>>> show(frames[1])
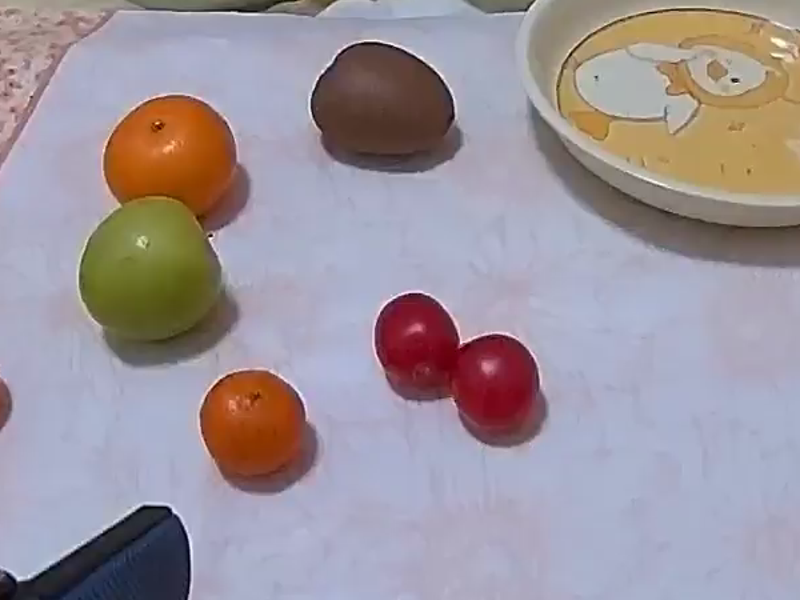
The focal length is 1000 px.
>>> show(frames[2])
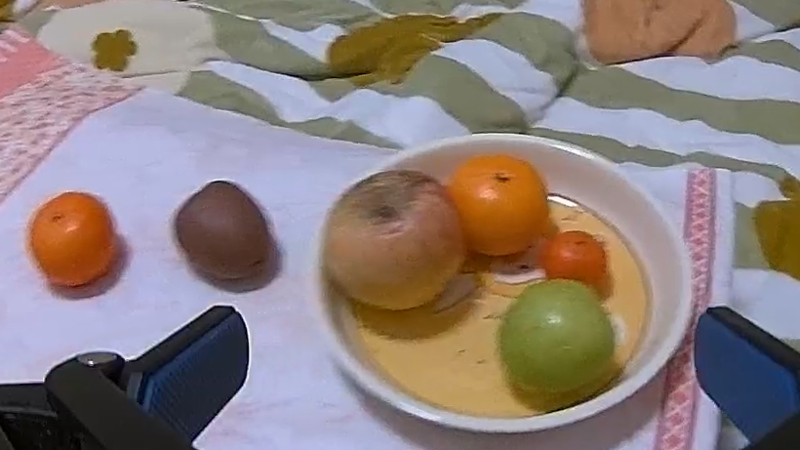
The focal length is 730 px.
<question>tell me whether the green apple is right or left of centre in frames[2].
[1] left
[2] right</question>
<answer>2</answer>
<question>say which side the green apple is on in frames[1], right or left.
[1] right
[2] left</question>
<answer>2</answer>
